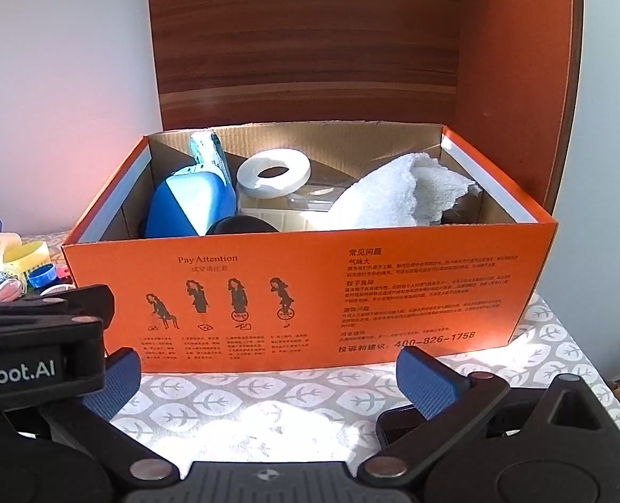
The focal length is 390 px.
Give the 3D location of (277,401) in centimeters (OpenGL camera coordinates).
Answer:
(-1.9, -9.4, -23.7)

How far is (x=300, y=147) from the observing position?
14.39 inches

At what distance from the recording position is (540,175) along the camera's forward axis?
0.29m

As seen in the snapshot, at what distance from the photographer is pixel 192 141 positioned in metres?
0.31

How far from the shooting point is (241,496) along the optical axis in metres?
0.05

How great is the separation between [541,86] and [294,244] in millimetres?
252

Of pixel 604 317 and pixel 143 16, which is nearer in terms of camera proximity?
pixel 143 16

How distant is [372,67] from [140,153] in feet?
0.81

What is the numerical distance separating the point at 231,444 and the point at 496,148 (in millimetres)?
343

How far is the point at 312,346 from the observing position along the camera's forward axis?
250 mm

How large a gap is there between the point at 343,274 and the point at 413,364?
10.3 centimetres

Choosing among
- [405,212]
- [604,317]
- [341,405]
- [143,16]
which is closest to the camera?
[341,405]

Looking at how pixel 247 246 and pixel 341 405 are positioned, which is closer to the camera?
pixel 247 246

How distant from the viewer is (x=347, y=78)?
15.21 inches

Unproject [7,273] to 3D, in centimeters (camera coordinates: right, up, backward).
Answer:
(-26.6, -1.8, -27.7)

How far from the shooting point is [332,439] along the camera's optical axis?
0.699 feet

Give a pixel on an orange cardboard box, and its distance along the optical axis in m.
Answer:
[318, 300], 0.228 m

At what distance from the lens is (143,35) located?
33.3 centimetres
